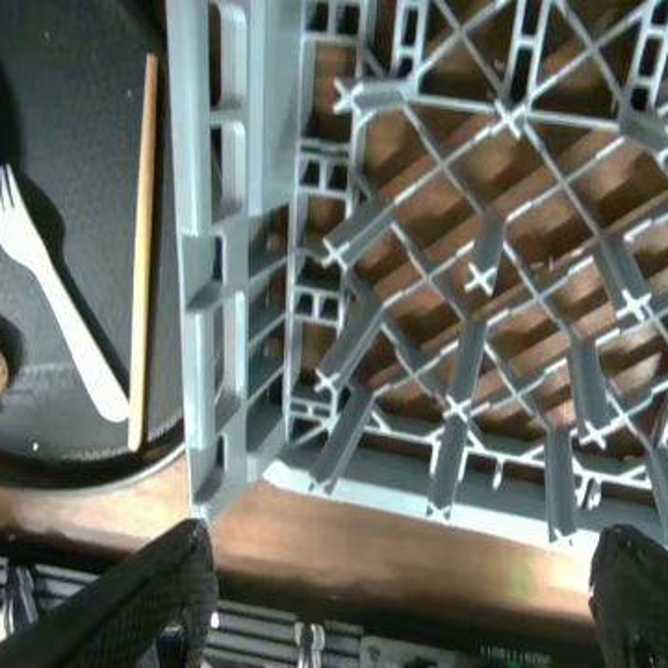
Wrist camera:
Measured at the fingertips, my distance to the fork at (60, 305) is 34.3 cm.
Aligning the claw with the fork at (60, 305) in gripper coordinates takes 21.0 cm to the left and 6.4 cm down.
